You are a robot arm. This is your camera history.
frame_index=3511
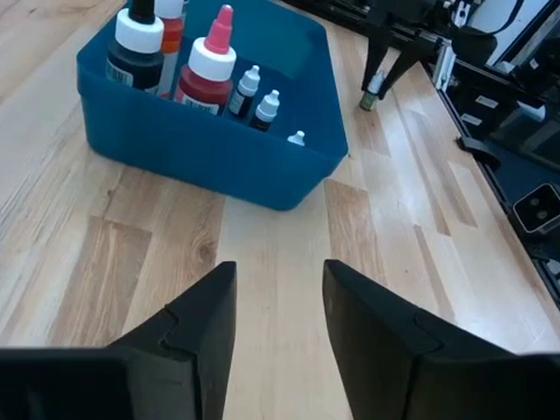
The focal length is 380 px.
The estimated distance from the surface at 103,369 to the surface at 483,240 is 43 cm.
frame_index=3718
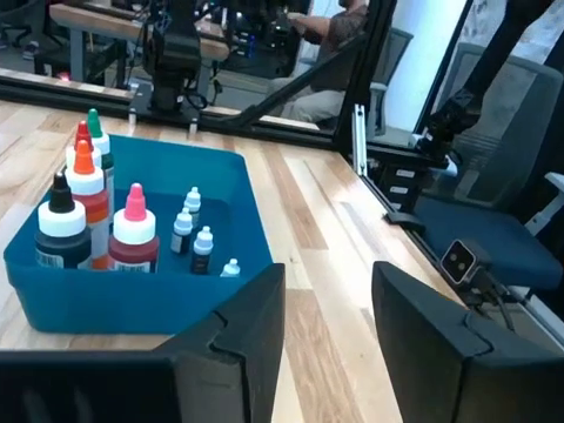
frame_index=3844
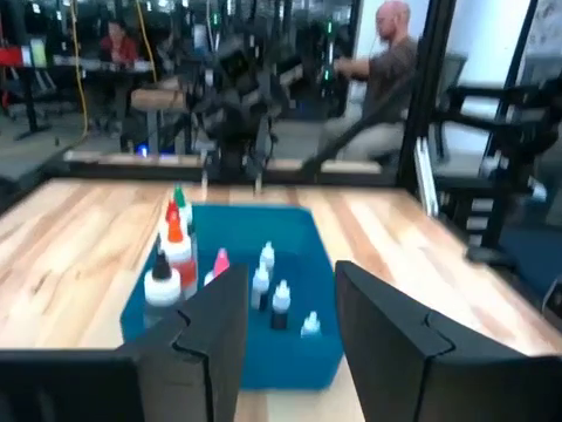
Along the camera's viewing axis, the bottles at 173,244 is 34 cm out.
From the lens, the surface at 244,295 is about 9 cm away.
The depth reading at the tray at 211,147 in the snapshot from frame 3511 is 26 cm.
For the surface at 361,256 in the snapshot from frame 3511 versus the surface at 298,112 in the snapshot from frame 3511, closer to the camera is the surface at 361,256 in the snapshot from frame 3511.
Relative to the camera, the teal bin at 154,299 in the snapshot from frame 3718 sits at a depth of 29 cm.
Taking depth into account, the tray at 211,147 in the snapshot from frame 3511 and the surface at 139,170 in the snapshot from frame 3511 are 6 cm apart.
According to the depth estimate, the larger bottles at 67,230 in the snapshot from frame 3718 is 26 cm from the camera.
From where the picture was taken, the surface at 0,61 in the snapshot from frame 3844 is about 379 cm away.
